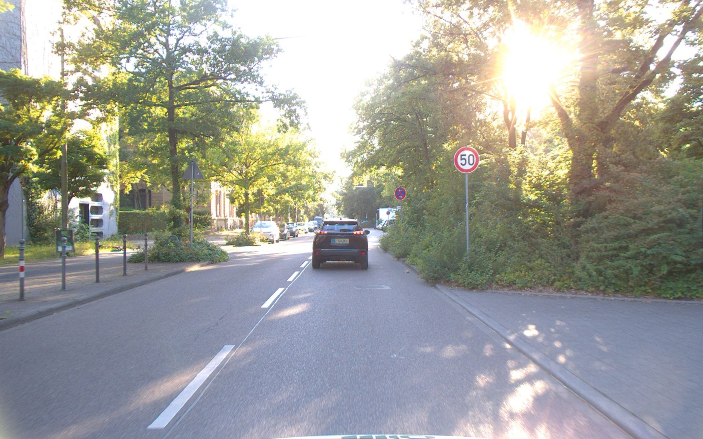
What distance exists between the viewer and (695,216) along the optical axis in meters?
10.9

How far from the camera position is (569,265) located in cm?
1227

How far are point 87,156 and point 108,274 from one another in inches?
488

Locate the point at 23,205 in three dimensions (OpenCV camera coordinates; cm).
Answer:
(-1581, -47, 2799)

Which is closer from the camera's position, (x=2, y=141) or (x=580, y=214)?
(x=580, y=214)

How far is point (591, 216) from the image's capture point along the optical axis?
12098mm

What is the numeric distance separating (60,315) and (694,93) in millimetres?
25256

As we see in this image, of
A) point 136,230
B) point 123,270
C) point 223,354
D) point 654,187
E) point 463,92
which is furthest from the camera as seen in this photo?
point 136,230

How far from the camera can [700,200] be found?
10.9 m

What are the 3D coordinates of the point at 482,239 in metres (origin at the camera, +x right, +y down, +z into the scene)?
(3.21, 0.58, 15.18)

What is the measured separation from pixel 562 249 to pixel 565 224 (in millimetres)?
839

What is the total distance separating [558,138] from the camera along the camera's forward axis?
14.1 m

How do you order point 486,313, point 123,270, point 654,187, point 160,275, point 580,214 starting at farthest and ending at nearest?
1. point 123,270
2. point 160,275
3. point 580,214
4. point 654,187
5. point 486,313

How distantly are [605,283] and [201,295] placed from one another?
310 inches

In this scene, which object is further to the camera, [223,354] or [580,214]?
[580,214]

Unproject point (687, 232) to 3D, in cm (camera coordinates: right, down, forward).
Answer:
(596, 29, 1066)

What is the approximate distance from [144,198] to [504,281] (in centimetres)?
7086

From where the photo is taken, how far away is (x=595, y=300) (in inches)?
409

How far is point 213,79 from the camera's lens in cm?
2327

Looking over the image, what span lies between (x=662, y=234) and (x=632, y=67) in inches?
209

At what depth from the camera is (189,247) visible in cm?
2156

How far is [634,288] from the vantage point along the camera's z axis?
10774 millimetres

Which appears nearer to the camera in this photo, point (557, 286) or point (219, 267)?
point (557, 286)
